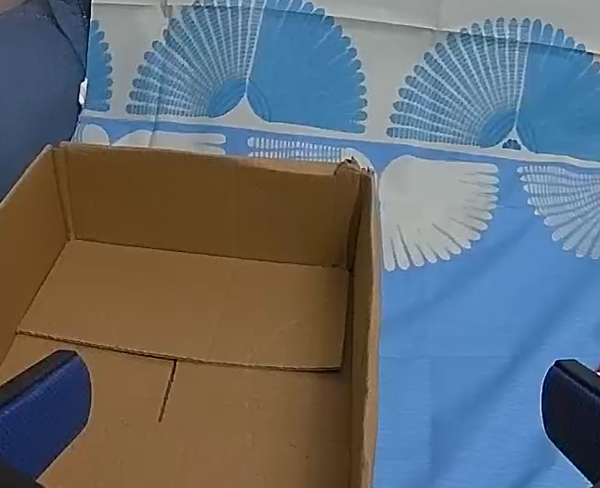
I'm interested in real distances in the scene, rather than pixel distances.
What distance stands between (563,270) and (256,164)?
0.319m

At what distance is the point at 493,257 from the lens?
0.669 m

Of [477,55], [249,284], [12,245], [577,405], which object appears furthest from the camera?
[477,55]

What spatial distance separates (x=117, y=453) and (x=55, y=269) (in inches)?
8.34

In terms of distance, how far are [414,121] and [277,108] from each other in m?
0.153

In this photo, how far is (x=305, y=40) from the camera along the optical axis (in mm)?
747

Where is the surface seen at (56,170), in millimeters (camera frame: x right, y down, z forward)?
(-218, -63, 592)

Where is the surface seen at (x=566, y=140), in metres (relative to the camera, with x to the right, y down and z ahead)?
(0.305, -0.116, 0.753)

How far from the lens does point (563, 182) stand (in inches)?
29.05

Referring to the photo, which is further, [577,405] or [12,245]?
[12,245]

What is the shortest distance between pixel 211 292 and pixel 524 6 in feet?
1.531

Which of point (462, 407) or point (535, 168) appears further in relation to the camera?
point (535, 168)

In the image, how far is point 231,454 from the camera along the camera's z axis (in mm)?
457

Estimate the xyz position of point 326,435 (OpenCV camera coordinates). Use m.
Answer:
(0.018, 0.133, 0.471)

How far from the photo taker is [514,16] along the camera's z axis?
2.382ft

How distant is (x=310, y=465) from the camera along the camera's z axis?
1.481 feet

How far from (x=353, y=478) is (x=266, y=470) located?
8.6cm

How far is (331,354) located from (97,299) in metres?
0.203

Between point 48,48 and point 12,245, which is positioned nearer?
point 12,245

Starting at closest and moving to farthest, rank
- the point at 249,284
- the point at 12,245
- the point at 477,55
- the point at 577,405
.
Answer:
the point at 577,405
the point at 12,245
the point at 249,284
the point at 477,55

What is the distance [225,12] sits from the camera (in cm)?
74.8

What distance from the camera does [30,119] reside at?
682 millimetres

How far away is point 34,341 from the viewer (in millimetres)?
526
